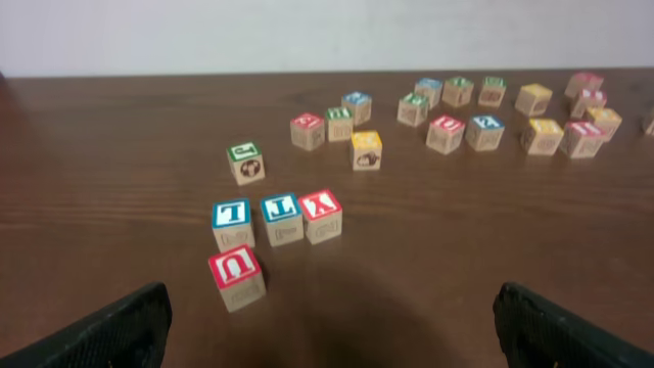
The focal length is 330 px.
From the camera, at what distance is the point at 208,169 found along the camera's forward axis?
36.9cm

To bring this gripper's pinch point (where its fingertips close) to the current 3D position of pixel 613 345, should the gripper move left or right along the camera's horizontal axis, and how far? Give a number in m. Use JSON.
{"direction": "right", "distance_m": 0.053}

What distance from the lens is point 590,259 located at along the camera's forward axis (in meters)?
0.275

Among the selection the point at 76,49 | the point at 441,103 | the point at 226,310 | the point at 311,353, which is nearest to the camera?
the point at 311,353

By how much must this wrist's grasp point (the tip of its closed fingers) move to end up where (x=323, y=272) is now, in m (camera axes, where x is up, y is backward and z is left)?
(-0.037, -0.172, 0.004)

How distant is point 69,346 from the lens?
6.2 cm

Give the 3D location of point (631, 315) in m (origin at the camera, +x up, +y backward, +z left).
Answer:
(-0.095, -0.238, -0.218)

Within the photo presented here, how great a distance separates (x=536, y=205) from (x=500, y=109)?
0.649 ft

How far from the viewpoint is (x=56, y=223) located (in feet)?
1.011

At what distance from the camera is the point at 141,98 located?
1.647ft

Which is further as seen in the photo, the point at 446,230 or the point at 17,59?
the point at 17,59

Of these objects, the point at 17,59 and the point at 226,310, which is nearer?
the point at 226,310

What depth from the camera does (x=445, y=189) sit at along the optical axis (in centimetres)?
34.1

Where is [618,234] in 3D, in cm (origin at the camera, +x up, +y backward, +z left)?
(-4.5, -29.5, -26.0)

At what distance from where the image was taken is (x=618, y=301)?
0.809 feet

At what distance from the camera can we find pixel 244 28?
530 millimetres

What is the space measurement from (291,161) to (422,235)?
16.8 centimetres

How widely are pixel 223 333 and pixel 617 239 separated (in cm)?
33.9

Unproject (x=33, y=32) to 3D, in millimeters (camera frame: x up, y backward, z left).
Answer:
(242, -524, 472)

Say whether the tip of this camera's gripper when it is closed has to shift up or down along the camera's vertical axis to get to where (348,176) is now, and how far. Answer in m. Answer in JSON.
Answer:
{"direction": "up", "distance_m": 0.042}

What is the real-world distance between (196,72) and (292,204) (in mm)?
410

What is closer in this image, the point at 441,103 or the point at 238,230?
the point at 238,230

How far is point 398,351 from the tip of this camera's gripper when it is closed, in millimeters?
154

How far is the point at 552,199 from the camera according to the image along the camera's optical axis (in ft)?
1.079

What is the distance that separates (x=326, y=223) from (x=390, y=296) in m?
0.077

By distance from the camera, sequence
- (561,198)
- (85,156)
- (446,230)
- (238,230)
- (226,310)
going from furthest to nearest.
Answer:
1. (85,156)
2. (561,198)
3. (446,230)
4. (238,230)
5. (226,310)

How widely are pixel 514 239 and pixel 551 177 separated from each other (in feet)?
0.376
